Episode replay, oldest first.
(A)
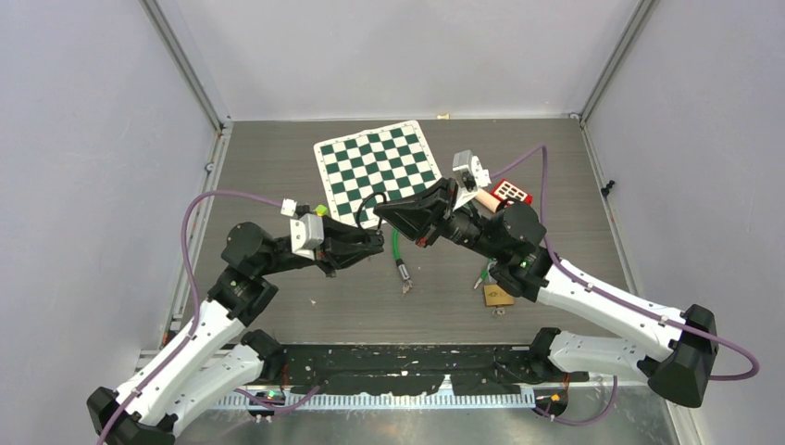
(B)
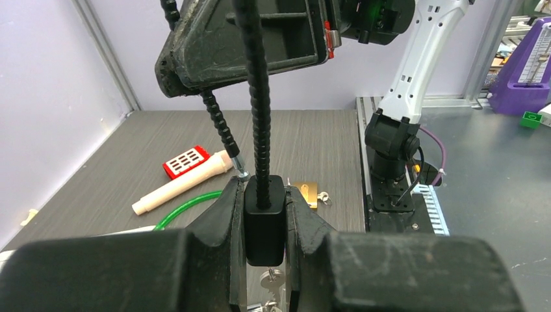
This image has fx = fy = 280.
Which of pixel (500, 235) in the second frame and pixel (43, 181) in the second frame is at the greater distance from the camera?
pixel (43, 181) in the second frame

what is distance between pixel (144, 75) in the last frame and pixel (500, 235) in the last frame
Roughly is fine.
966 mm

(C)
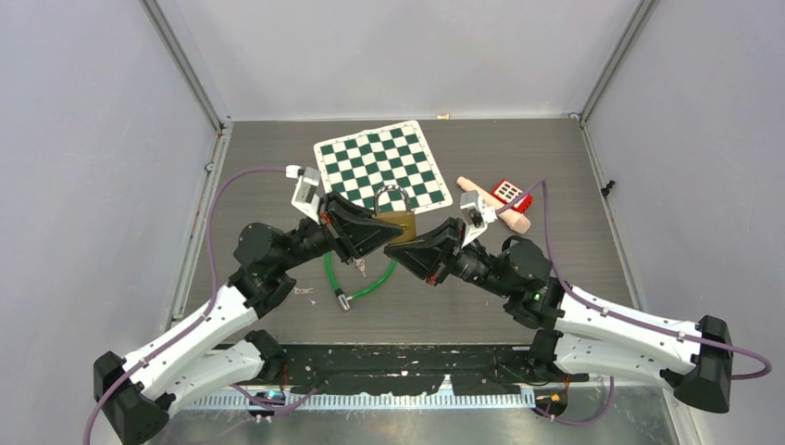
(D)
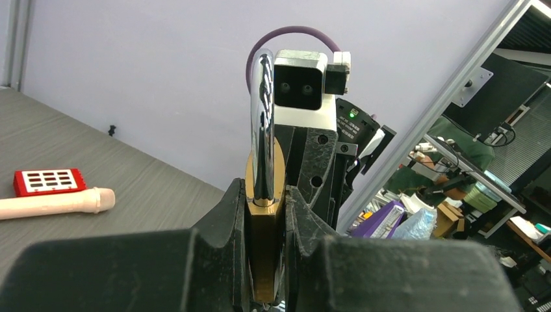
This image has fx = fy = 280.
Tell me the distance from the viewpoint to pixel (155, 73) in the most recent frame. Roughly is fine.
736 mm

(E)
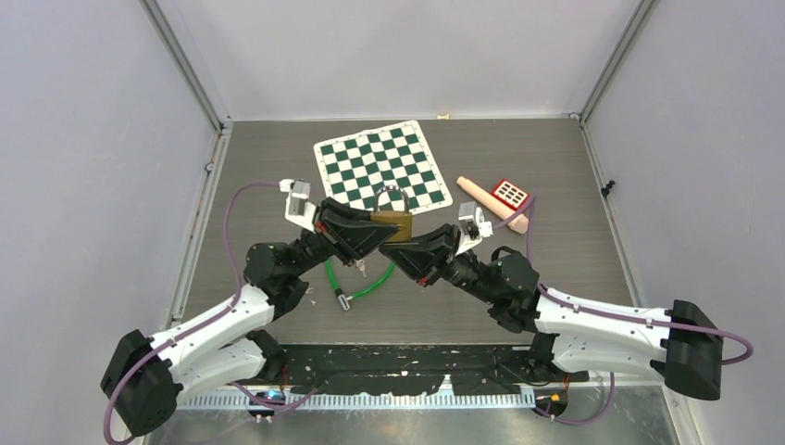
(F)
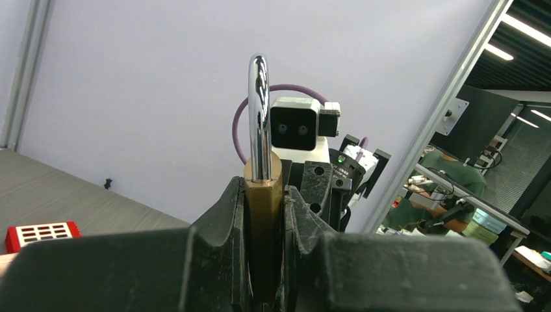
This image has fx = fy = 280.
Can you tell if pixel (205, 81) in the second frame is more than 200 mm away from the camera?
no

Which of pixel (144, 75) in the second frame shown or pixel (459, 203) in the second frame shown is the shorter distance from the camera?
pixel (459, 203) in the second frame shown

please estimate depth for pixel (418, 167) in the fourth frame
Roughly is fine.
928 mm

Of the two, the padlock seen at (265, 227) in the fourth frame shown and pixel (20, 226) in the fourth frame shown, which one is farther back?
pixel (20, 226) in the fourth frame shown

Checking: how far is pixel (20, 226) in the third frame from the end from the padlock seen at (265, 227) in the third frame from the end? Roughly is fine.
553 mm

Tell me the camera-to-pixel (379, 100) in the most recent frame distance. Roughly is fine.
748 mm

